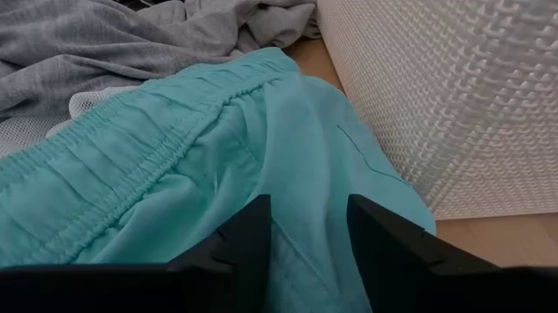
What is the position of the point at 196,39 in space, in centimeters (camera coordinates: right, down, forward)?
(-6.9, -9.8, 23.7)

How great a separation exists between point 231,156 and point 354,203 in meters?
0.05

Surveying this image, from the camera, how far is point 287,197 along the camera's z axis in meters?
0.11

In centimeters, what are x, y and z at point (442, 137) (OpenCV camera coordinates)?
(8.0, -0.9, 13.9)

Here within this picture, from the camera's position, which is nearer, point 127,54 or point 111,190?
point 111,190

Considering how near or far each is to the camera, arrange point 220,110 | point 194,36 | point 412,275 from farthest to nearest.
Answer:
point 194,36
point 220,110
point 412,275

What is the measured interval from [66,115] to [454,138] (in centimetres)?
18.7

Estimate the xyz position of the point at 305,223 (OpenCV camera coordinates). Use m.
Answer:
(0.009, 0.023, 0.099)

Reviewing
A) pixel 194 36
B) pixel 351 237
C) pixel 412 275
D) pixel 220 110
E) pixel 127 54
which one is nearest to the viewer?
pixel 412 275

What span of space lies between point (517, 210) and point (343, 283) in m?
0.16

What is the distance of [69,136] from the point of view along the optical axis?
0.369ft

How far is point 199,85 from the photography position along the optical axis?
0.455ft

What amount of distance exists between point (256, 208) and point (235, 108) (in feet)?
0.18

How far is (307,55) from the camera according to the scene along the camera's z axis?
0.36m

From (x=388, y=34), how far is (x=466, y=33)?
0.227ft

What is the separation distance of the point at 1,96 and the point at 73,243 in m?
0.09

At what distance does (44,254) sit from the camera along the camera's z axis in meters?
0.09

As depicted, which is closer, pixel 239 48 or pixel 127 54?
pixel 127 54

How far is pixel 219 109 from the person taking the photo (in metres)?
0.12

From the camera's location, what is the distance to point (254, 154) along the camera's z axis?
12.0 cm

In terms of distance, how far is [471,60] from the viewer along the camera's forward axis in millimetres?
112

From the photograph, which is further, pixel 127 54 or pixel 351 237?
pixel 127 54

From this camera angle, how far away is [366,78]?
221 millimetres
